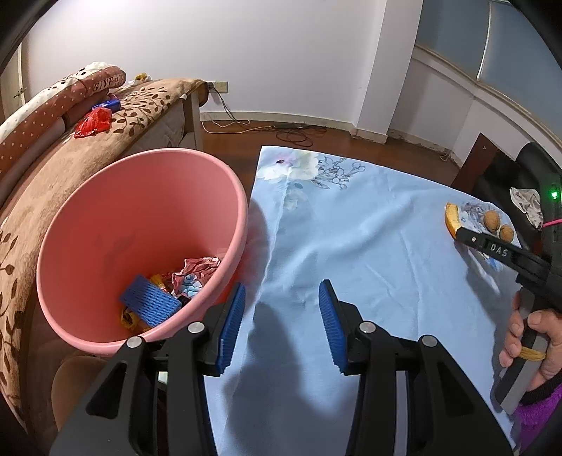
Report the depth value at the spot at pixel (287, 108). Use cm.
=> Estimated at 146.6 cm.
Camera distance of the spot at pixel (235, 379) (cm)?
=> Estimated at 11.3 cm.
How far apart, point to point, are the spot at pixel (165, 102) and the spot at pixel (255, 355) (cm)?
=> 66.0 cm or so.
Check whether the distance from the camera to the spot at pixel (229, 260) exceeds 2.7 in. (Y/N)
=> Y
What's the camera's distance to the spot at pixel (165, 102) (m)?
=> It's 0.480 m away.
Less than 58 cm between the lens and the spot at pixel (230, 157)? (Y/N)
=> N
